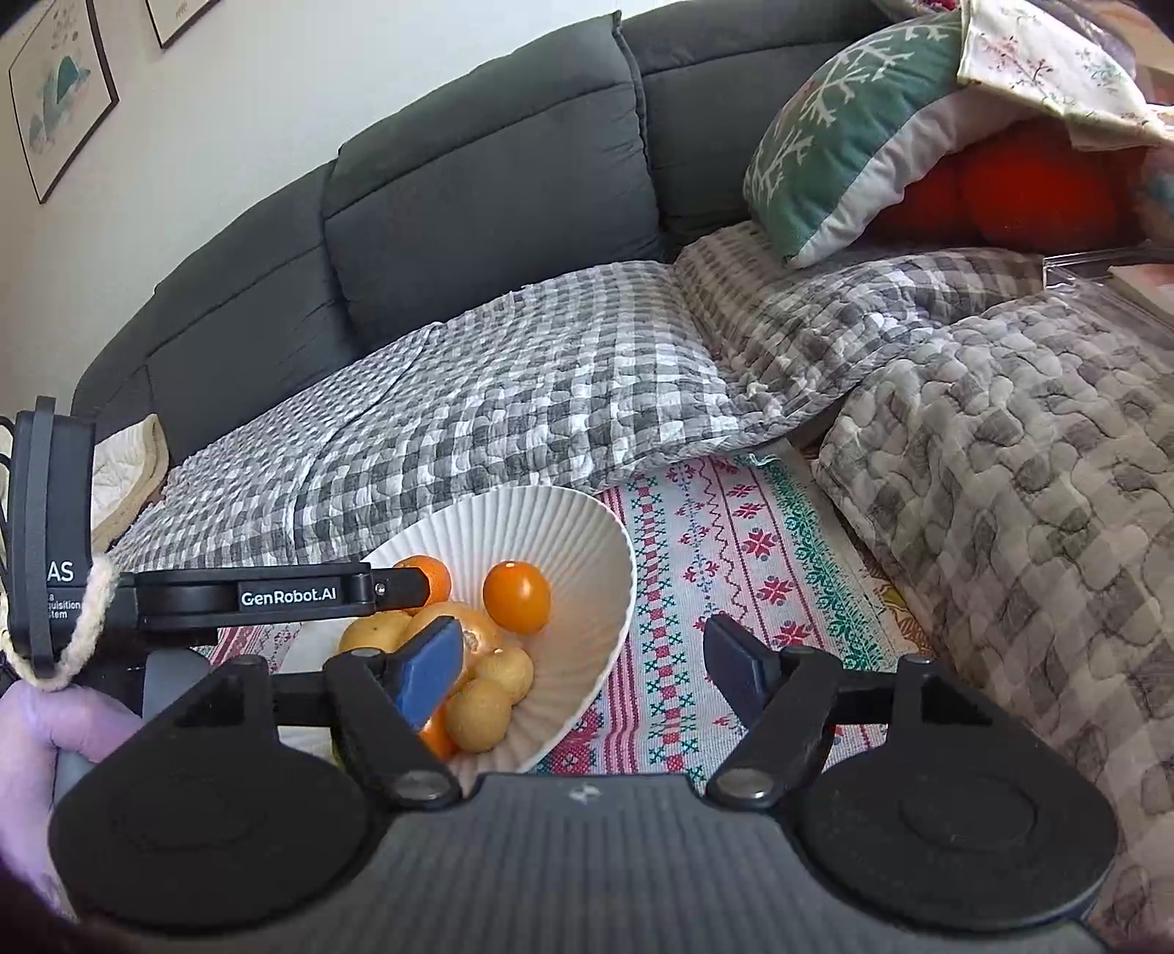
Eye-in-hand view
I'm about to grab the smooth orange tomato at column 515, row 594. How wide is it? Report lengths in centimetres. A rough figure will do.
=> 3 cm
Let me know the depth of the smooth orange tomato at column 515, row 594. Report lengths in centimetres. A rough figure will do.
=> 26 cm
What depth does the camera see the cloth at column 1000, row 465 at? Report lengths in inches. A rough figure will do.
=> 6 in
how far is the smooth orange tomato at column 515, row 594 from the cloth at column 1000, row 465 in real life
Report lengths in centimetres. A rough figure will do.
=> 22 cm
